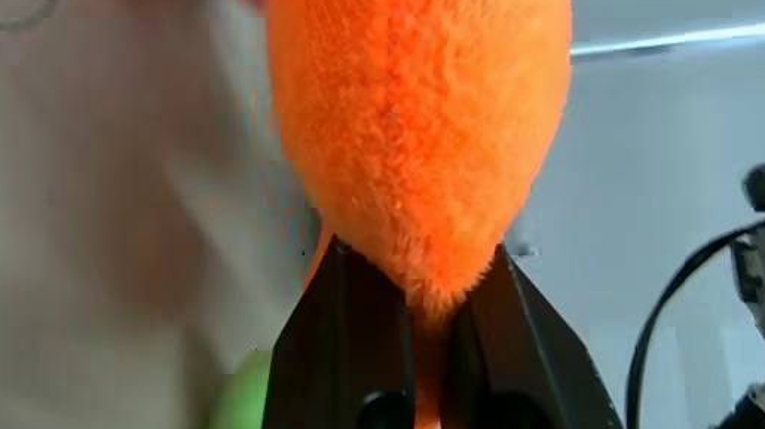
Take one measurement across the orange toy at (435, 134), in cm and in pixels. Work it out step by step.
Real size ≈ 3.2 cm
Endpoints: (281, 134), (554, 134)
Size in the image = 554 - 281 = 273 px
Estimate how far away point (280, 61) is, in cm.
6.7
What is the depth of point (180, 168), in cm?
14.6
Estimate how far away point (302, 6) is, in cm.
6.3
